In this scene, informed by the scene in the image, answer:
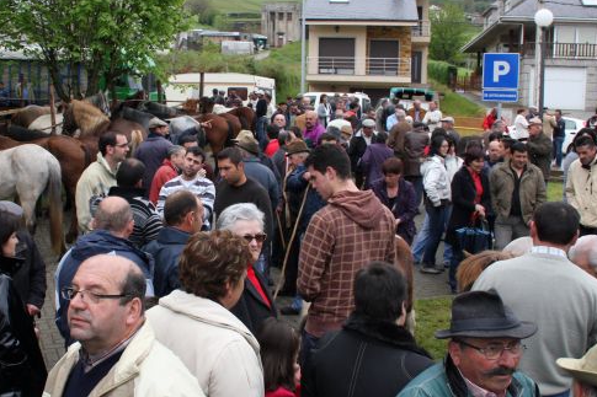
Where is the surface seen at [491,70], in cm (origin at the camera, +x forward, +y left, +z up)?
(1561, -342, 227)

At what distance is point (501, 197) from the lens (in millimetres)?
10085

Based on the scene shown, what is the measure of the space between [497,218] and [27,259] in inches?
231

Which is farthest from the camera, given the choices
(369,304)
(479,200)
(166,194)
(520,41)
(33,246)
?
(520,41)

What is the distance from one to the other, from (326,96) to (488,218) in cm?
2037

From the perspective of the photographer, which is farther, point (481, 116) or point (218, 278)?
point (481, 116)

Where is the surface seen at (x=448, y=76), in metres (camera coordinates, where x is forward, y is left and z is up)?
(65.55, -11.19, 9.10)

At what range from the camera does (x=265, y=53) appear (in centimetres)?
8022

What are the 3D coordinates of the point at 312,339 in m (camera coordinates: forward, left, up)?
(5.87, -0.09, -0.97)

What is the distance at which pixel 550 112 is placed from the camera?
2365 cm

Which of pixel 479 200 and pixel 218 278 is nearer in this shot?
pixel 218 278

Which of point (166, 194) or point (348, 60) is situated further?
point (348, 60)

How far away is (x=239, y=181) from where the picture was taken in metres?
8.16

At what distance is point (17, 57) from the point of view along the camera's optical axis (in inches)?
934

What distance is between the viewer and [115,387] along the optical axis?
299 centimetres

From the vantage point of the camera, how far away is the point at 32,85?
25.6 m

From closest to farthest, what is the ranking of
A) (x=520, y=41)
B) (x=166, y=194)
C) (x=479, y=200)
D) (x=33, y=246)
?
1. (x=33, y=246)
2. (x=166, y=194)
3. (x=479, y=200)
4. (x=520, y=41)

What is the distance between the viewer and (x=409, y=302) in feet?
18.0

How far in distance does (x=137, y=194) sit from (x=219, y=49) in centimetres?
6486

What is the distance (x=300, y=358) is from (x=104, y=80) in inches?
714

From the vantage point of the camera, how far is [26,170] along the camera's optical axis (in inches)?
480

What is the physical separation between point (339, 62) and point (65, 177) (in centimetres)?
4337

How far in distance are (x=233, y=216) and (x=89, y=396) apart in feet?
8.25
